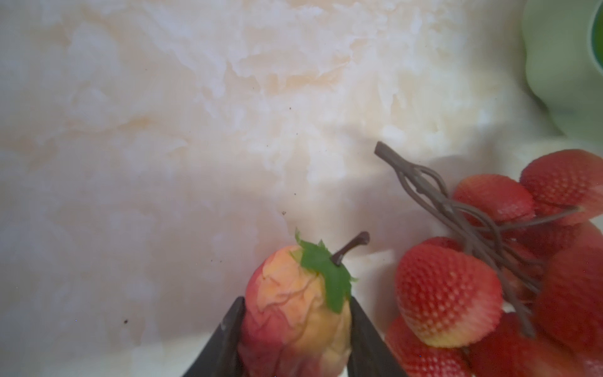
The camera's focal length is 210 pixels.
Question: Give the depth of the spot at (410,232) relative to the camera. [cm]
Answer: 14.3 cm

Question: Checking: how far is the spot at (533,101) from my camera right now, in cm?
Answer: 16.7 cm

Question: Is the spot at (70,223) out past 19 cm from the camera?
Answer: no

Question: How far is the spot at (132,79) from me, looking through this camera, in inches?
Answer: 4.6 in

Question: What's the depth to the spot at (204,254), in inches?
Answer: 4.7 in

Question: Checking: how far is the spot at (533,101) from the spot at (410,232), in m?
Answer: 0.146 m

